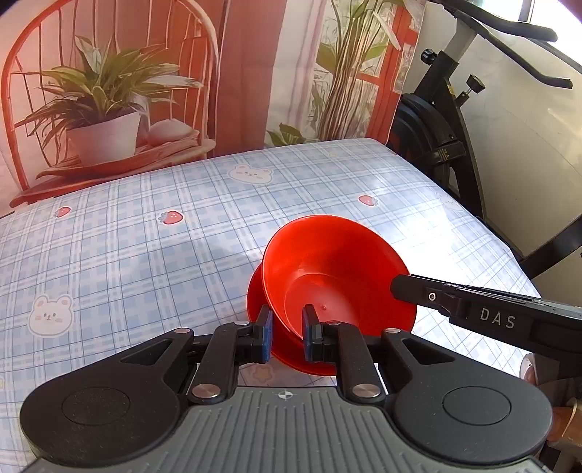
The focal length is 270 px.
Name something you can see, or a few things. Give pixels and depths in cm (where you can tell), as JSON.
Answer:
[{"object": "red plate", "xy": [256, 295]}, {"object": "exercise bike", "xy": [454, 127], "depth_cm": 61.3}, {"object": "red bowl", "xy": [327, 276], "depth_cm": 21.9}, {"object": "checked tablecloth", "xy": [145, 237], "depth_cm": 28.7}]

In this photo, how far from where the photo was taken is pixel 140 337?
8.29 inches

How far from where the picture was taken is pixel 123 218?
0.302 m

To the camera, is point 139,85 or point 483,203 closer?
point 139,85

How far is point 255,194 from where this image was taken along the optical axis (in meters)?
0.362

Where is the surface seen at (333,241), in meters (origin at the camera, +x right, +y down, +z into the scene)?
(0.038, -0.003, 0.212)

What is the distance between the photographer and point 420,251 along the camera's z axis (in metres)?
0.330

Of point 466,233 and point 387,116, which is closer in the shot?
point 466,233

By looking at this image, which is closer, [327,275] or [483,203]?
[327,275]

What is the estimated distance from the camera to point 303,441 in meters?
0.044

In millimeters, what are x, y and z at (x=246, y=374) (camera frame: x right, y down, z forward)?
(-32, 107, 207)

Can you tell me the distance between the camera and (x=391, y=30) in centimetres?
45.7

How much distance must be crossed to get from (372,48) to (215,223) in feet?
1.757

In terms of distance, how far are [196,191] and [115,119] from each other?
0.750 feet

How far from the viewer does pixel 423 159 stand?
71.8 cm

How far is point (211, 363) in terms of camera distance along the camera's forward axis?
71 mm

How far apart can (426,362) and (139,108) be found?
51.4 centimetres
